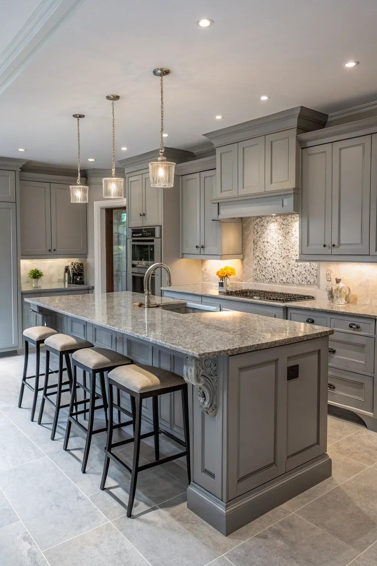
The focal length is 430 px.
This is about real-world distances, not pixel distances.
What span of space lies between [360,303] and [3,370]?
4175 mm

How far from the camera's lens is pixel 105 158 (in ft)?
19.7

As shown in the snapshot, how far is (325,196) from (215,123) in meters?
1.35

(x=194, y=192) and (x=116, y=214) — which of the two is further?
(x=116, y=214)

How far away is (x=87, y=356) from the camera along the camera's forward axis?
9.75ft

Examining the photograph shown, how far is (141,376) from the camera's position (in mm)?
2457

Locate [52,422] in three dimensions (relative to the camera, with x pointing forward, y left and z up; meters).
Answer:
(3.65, 1.16, -1.19)

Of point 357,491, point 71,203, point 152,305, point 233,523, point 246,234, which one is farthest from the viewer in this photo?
point 71,203

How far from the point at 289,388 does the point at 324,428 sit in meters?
0.47

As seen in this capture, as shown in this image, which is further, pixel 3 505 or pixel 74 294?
pixel 74 294

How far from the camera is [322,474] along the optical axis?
8.92ft

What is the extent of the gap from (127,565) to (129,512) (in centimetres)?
36

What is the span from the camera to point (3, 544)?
2137 mm

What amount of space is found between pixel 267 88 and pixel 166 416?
2.63 m

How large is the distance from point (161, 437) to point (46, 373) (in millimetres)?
1114

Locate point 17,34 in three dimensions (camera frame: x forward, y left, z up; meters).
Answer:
(2.71, 1.08, 1.57)

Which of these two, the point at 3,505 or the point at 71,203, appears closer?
the point at 3,505

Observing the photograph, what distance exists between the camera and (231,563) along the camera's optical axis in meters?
1.98

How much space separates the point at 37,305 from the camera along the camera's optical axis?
4199mm

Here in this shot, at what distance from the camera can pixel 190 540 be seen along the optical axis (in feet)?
7.04

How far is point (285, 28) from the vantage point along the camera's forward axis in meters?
2.48

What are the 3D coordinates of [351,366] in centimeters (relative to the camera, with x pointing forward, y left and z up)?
(358, -136, -70)

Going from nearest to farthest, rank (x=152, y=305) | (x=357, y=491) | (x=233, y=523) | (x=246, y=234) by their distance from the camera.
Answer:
1. (x=233, y=523)
2. (x=357, y=491)
3. (x=152, y=305)
4. (x=246, y=234)
